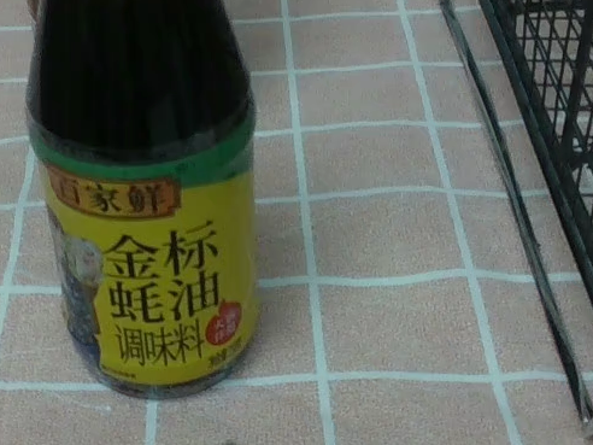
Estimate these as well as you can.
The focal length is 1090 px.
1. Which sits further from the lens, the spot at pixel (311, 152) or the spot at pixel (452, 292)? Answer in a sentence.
Between the spot at pixel (452, 292) and the spot at pixel (311, 152), the greater distance from the camera belongs to the spot at pixel (311, 152).
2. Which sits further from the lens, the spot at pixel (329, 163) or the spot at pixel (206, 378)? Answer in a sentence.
Between the spot at pixel (206, 378) and the spot at pixel (329, 163), the greater distance from the camera belongs to the spot at pixel (329, 163).
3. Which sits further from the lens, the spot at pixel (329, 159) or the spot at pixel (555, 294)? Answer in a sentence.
Between the spot at pixel (555, 294) and the spot at pixel (329, 159), the greater distance from the camera belongs to the spot at pixel (329, 159).
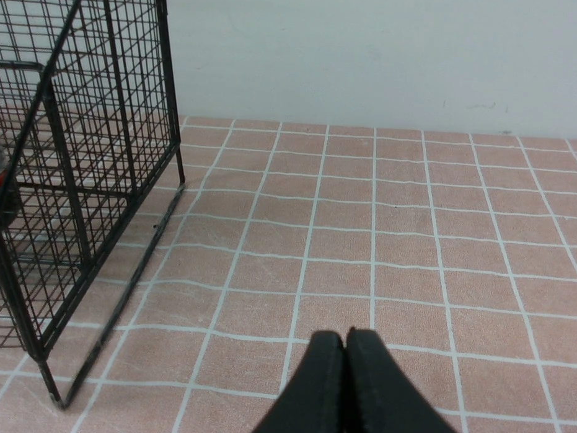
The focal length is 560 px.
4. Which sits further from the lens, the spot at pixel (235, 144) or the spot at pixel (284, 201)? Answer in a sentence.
Between the spot at pixel (284, 201) and the spot at pixel (235, 144), the greater distance from the camera belongs to the spot at pixel (235, 144).
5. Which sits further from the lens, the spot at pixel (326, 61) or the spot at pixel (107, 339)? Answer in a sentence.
Between the spot at pixel (107, 339) and the spot at pixel (326, 61), the greater distance from the camera belongs to the spot at pixel (326, 61).
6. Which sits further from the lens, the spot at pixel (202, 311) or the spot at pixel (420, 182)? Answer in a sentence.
Between the spot at pixel (420, 182) and the spot at pixel (202, 311), the greater distance from the camera belongs to the spot at pixel (420, 182).
